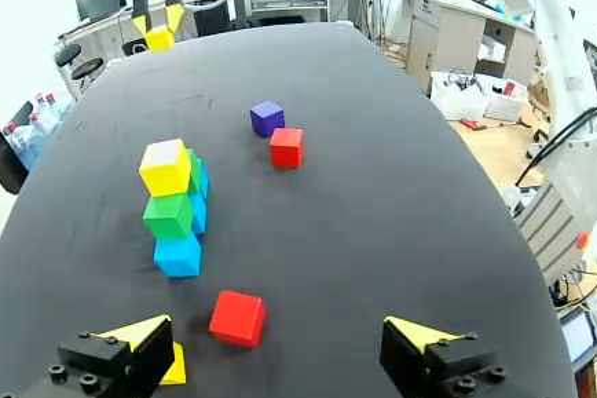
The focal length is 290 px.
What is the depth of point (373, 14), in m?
2.068
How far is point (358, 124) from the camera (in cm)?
35.3
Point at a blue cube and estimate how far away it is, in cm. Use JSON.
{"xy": [178, 256], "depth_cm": 21.9}
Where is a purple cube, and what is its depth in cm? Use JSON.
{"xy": [267, 116], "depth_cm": 32.4}
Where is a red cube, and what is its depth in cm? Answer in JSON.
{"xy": [240, 313], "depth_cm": 18.9}
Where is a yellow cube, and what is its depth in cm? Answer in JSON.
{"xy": [167, 167], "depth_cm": 19.8}
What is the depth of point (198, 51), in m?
0.581
